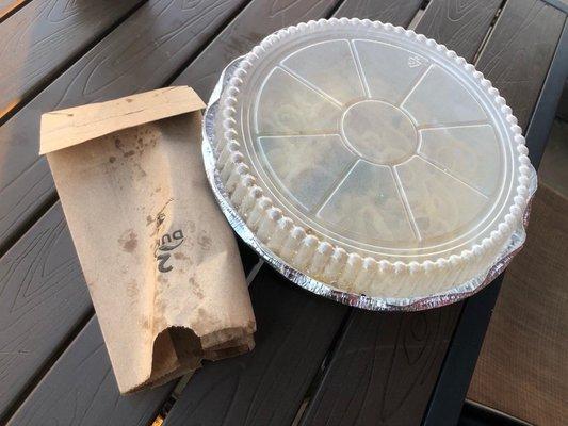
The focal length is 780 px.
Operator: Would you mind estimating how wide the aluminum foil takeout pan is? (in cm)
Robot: 23.2
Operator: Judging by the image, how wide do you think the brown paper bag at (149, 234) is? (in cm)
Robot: 9.6
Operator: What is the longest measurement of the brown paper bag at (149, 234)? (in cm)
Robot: 18.2
